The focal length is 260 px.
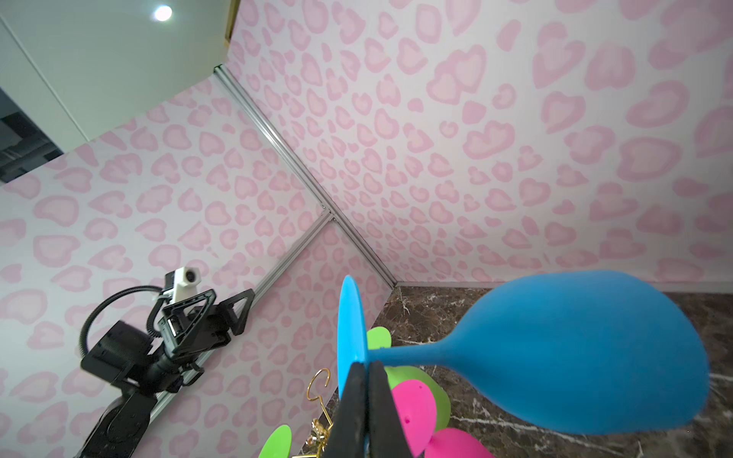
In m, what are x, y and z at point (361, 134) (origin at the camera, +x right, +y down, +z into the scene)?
(-0.008, -0.242, 0.691)

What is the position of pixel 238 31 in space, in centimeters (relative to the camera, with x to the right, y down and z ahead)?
(-34.1, -50.6, 69.5)

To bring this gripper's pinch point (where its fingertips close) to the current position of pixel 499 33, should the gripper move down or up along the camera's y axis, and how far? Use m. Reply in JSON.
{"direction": "up", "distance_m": 0.340}

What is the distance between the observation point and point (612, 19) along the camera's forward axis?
12.93 inches

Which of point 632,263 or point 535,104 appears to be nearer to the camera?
point 535,104

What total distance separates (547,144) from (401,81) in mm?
301

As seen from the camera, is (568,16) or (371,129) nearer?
(568,16)

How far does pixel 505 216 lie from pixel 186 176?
87.0 cm

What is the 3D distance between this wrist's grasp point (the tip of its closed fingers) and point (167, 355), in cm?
43.9

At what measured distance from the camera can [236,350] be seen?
764 millimetres

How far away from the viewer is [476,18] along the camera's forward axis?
1.332 ft

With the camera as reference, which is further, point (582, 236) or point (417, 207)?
point (417, 207)

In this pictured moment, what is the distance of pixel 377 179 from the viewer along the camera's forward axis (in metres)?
0.76

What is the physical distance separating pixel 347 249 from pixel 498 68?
0.73 m

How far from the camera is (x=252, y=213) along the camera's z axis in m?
0.84

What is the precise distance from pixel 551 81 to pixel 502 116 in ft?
0.28

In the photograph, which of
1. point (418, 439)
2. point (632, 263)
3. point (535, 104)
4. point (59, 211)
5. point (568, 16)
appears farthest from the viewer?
point (59, 211)

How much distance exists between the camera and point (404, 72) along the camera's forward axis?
0.53 metres

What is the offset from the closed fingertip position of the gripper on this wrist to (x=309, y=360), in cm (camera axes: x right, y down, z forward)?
(-18.9, 36.7, 78.4)

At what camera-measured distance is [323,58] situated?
61.1cm

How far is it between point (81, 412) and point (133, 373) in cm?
37.4

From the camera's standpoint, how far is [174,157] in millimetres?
738

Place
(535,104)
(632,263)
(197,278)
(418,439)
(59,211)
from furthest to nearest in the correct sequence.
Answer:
(59,211) > (632,263) > (197,278) > (535,104) > (418,439)

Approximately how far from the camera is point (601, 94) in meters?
0.38

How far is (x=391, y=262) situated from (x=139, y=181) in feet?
2.70

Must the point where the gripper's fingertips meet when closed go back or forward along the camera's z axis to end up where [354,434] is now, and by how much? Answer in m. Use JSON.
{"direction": "back", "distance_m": 0.033}

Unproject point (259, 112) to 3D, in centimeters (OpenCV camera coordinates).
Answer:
(-35.5, -37.3, 86.3)
